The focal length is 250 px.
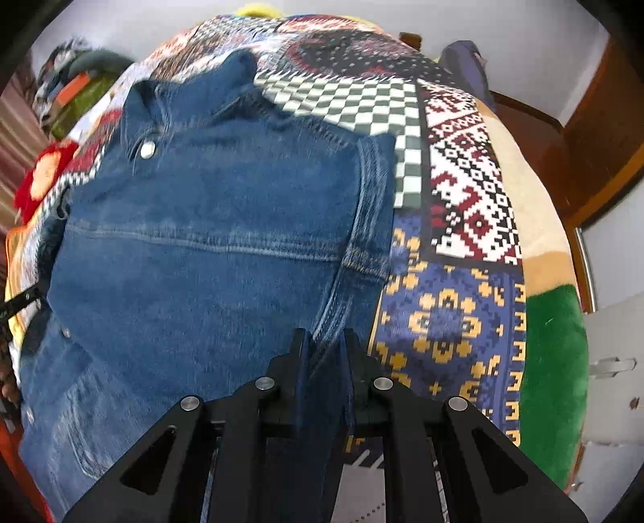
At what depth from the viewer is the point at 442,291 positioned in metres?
0.132

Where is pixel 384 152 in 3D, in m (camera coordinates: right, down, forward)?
(0.038, -0.076, 0.143)

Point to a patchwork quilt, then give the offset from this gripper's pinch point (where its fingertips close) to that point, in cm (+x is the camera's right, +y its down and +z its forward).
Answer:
(463,201), offset (9.6, -8.5, 2.1)

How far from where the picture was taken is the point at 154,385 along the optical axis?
103 mm

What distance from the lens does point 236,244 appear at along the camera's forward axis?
0.456ft

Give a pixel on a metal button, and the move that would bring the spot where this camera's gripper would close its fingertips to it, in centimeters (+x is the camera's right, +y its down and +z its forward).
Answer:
(147, 150), offset (-19.0, -16.5, 6.0)

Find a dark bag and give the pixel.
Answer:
(463,60)

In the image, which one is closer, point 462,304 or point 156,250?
point 462,304

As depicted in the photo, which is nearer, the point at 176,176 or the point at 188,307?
the point at 188,307

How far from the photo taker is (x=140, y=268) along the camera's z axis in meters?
0.144

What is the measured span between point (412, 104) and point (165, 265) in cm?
25.5

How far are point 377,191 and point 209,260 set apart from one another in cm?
10.9

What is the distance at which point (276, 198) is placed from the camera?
0.500ft

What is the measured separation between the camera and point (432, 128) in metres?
0.176

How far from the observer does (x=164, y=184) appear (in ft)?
0.593

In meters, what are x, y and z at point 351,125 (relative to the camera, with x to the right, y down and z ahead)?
(0.023, -0.127, 0.189)

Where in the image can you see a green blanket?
(552, 362)

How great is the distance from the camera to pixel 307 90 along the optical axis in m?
0.226

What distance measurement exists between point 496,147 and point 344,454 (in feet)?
0.879

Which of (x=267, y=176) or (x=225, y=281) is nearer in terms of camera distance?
(x=225, y=281)

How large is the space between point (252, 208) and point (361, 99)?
0.168 metres

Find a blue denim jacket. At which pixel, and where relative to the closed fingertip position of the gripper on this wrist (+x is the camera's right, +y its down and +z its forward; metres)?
(201, 262), offset (-0.077, -0.042, 0.010)
